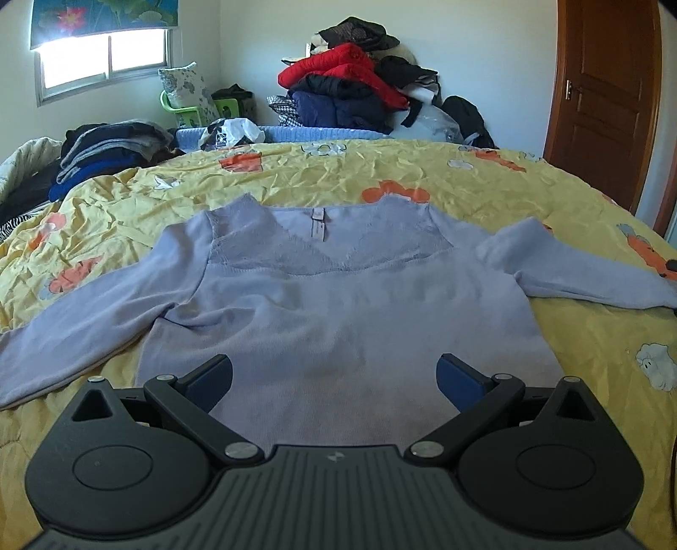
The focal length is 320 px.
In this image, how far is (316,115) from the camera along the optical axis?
136.5 centimetres

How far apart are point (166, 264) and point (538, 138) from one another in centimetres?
223.7

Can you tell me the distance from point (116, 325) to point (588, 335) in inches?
15.40

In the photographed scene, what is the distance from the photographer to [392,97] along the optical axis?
1462mm

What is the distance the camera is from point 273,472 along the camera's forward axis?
5.2cm

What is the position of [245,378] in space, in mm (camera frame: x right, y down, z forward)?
(-55, 60, 184)

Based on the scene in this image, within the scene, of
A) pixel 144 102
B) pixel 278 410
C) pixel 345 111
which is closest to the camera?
pixel 278 410

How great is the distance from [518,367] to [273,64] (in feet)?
8.635

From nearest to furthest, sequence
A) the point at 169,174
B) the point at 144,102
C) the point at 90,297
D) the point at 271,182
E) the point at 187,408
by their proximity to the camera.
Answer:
the point at 187,408 < the point at 90,297 < the point at 271,182 < the point at 169,174 < the point at 144,102

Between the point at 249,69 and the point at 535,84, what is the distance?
2172mm

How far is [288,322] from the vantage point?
0.224m

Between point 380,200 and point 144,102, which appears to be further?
point 144,102

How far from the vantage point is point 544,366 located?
0.183m

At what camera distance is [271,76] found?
2104 mm

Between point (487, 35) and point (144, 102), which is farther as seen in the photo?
point (144, 102)

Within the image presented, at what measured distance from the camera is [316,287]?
25.8 centimetres

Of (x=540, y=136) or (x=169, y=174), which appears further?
(x=540, y=136)

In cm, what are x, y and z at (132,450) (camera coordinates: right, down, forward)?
(-4.4, 3.6, 5.0)

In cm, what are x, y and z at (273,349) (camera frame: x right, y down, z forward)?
(-4.1, 4.5, 20.3)

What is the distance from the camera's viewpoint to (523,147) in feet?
5.605

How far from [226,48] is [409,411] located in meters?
3.010

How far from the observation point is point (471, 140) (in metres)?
1.580

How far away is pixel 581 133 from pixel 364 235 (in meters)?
2.204
